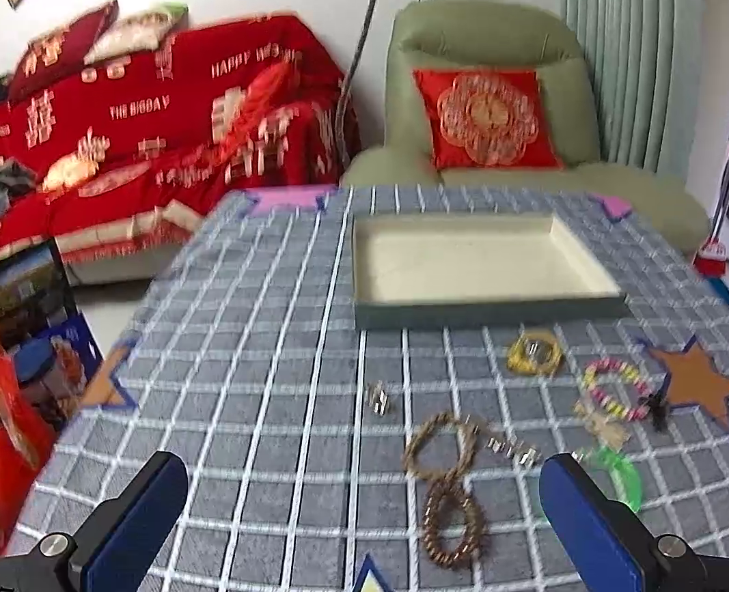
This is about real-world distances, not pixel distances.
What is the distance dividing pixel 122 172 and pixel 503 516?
159.8cm

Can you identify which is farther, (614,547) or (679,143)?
(679,143)

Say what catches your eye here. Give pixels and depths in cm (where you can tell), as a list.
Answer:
- empty shallow tray (477, 304): 38.5 cm
- brown bead bracelet (449, 526)
- grey checked tablecloth (255, 414): 32.4 cm
- red-covered sofa (166, 141): 154.2 cm
- gold bracelet (533, 354)

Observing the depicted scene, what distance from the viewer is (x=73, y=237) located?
118.3 cm

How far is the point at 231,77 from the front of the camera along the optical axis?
58.78 inches

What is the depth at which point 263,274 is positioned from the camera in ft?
1.650

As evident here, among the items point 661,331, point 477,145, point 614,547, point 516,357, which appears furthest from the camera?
point 477,145

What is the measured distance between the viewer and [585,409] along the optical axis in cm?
30.8

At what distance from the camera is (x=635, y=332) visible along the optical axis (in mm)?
386

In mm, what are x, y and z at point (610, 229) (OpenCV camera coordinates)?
(398, -116, 598)

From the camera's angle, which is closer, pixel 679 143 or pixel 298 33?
pixel 679 143

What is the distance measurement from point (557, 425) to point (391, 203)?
460 millimetres

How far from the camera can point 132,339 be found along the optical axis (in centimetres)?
40.5

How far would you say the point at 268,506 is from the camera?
0.254 metres

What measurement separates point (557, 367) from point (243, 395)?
0.913 ft

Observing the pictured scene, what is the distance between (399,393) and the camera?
1.102 feet

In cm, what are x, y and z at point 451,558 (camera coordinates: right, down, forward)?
(5.3, 15.7, 21.6)

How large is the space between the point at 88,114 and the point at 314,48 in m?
1.067
